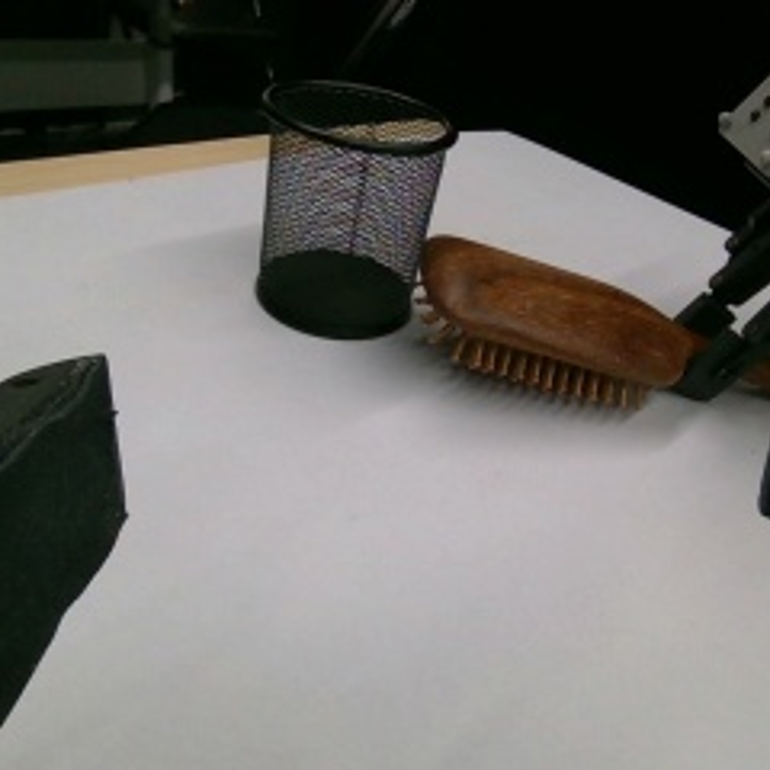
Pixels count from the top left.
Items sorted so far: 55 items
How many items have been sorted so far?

55 items

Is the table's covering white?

Yes, it's white

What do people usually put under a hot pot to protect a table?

A trivet

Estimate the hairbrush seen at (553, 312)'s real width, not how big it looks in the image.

5.7 centimetres

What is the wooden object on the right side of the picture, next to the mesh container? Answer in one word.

Hairbrush

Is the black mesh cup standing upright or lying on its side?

Standing upright

